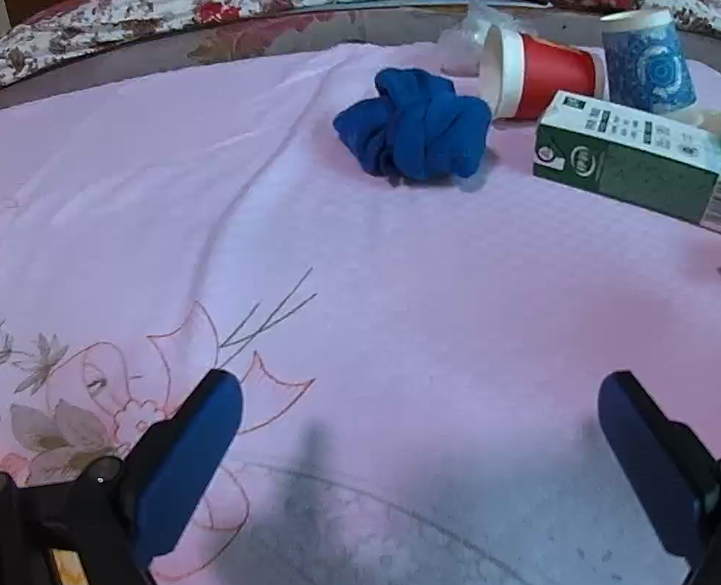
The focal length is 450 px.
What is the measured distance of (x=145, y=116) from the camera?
362 millimetres

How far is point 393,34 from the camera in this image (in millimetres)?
453

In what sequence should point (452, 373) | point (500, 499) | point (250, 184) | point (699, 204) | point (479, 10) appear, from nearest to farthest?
point (500, 499)
point (452, 373)
point (699, 204)
point (250, 184)
point (479, 10)

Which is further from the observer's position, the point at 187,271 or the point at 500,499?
the point at 187,271

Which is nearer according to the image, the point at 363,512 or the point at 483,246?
the point at 363,512

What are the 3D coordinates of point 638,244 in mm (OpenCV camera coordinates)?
(145, -22, 202)

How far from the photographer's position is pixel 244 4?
440mm

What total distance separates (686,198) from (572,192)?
0.069 metres

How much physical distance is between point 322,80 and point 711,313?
0.348 meters

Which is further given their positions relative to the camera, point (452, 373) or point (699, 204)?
point (699, 204)

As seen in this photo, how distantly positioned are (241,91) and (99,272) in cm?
22.4

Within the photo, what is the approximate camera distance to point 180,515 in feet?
0.272

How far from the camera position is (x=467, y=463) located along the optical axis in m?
0.147

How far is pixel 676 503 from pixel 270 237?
0.214 m

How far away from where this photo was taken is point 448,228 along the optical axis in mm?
226

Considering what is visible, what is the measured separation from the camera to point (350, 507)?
142 millimetres

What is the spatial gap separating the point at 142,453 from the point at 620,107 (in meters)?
0.294

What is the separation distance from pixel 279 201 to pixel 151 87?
0.291 m

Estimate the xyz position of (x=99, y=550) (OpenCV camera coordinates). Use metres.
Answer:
(-0.043, 0.042, 0.055)

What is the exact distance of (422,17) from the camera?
43.6 cm

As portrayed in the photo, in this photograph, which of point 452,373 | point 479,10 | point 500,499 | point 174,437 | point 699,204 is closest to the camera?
point 174,437

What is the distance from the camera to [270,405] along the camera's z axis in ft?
0.560

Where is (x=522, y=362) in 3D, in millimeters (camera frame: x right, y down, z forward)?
(64, 29, 171)
